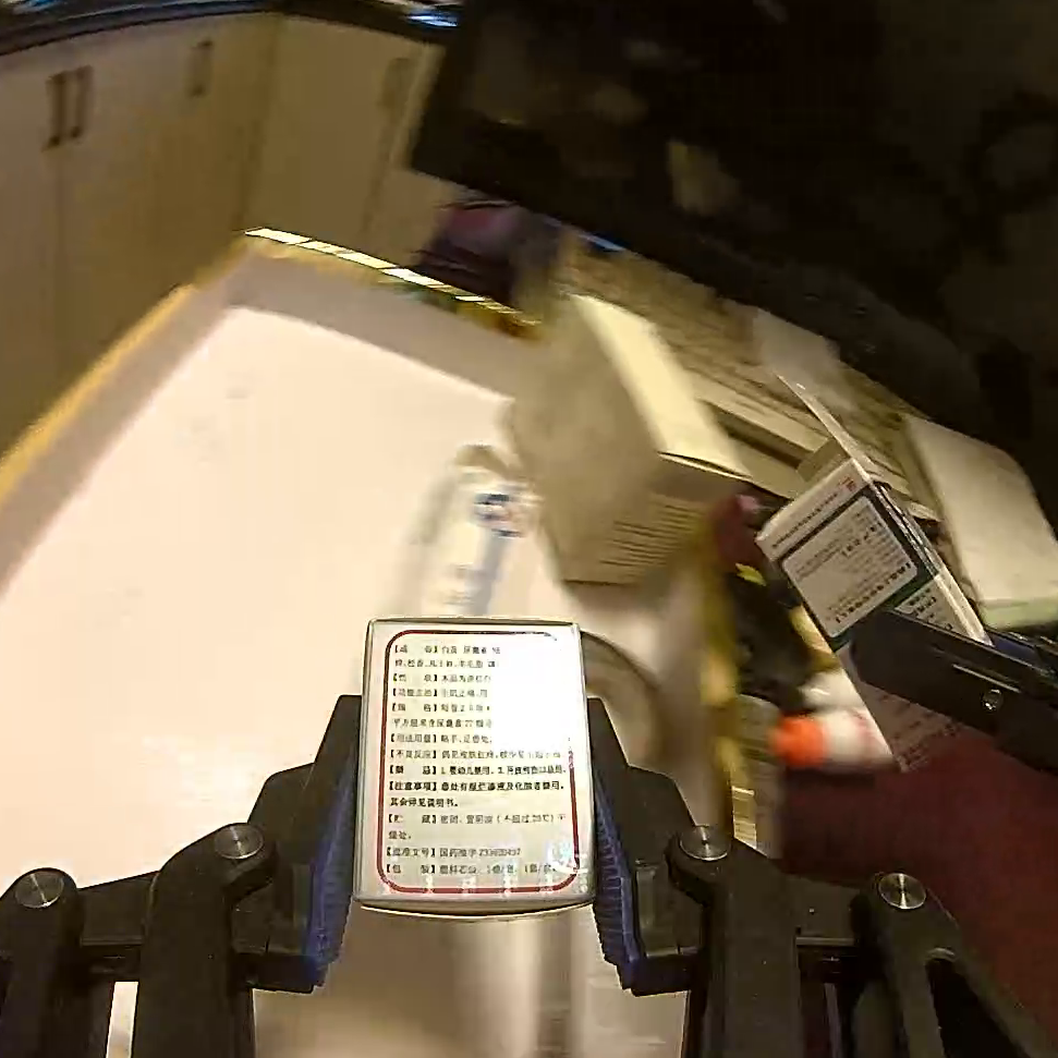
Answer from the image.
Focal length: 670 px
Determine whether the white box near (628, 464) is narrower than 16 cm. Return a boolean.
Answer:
true
